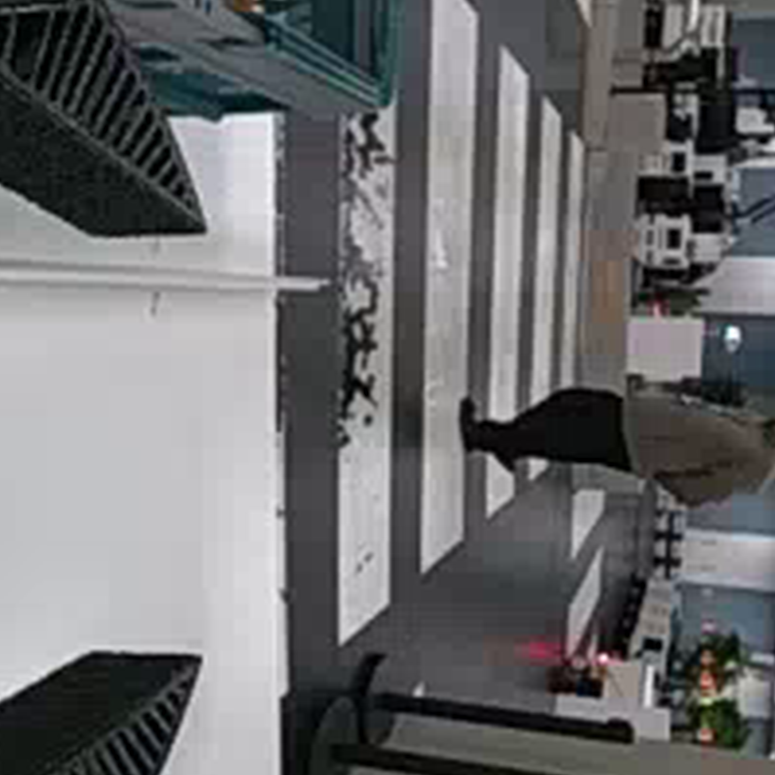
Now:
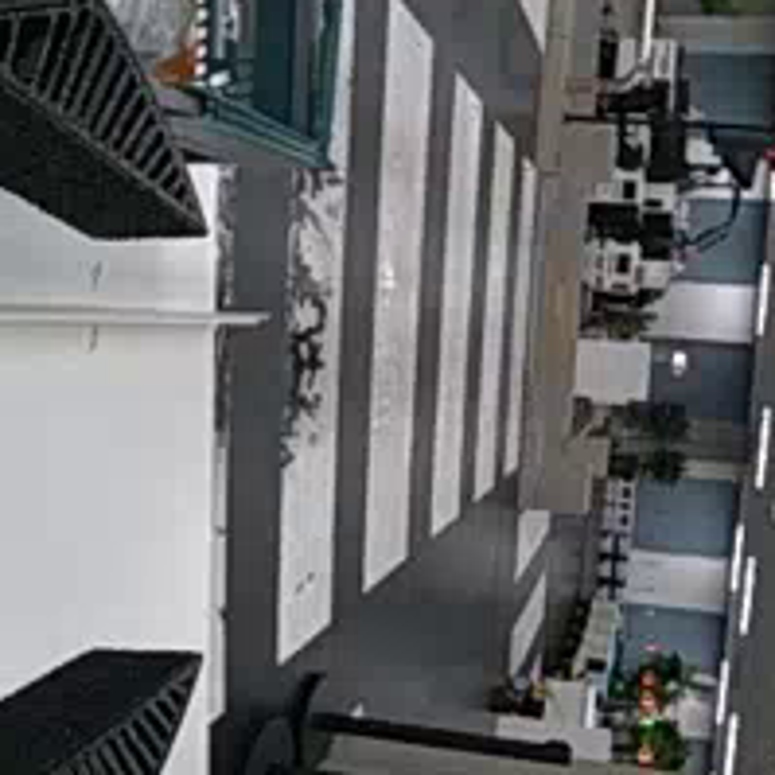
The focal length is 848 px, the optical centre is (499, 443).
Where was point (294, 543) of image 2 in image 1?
[352, 524]
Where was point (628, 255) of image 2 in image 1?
[679, 229]
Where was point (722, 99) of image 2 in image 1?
[773, 65]
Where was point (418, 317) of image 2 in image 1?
[469, 295]
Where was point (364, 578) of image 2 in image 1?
[421, 559]
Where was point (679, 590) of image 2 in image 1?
[738, 568]
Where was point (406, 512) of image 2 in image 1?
[462, 493]
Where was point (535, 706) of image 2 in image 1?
[593, 686]
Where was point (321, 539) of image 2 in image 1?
[378, 520]
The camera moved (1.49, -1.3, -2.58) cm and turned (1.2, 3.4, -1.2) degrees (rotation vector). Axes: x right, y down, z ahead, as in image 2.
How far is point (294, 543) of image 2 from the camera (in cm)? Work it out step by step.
Same point in image 1: (352, 524)
Lens distortion: small
Without the rotation = (352, 524) rotated by (-1.2, -3.4, 1.2) degrees = (297, 539)
Disparity in y = 539 - 543 = -4 px, too small to triangulate
Depth by eye ≈ 261.3 cm
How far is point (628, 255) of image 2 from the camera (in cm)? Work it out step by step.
Same point in image 1: (679, 229)
Lens distortion: small
Without the rotation = (679, 229) rotated by (-1.2, -3.4, 1.2) degrees = (630, 253)
Disparity in x = 630 - 628 = 2 px, too small to triangulate
Depth by eye ≈ 900.1 cm
